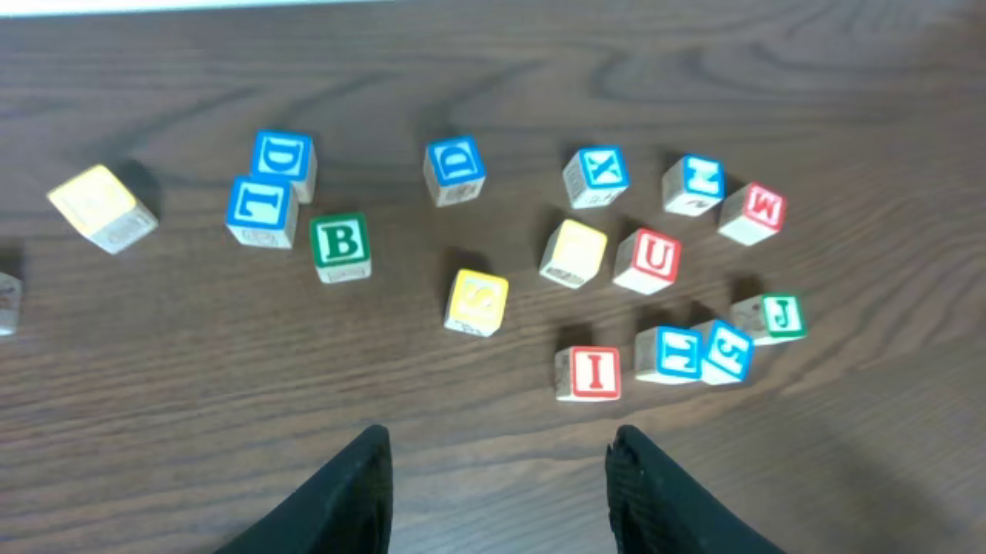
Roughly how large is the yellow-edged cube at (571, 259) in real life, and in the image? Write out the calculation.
True size ≈ 3.9 cm
Edge pixels: (562, 284), (585, 227)
Size in the image = √((585 − 562)² + (284 − 227)²) = 61 px
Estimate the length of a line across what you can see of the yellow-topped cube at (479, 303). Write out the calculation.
True size ≈ 3.0 cm
Edge pixels: (451, 297), (502, 309)
Size in the image = √((502 − 451)² + (309 − 297)²) = 52 px
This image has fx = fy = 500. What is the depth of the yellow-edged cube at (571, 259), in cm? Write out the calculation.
Depth = focal length × true size / size in the image = 500 × 3.9 / 61 = 32.0 cm
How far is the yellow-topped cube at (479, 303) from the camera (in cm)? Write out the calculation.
Depth = focal length × true size / size in the image = 500 × 3.0 / 52 = 28.8 cm
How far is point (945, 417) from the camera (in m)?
0.370
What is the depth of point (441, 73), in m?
0.356
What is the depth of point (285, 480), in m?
0.265
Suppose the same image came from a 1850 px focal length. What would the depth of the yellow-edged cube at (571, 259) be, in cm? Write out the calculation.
Depth = focal length × true size / size in the image = 1850 × 3.9 / 61 = 118.3 cm
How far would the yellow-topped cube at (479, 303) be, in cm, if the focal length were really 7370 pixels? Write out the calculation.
Depth = focal length × true size / size in the image = 7370 × 3.0 / 52 = 425.2 cm
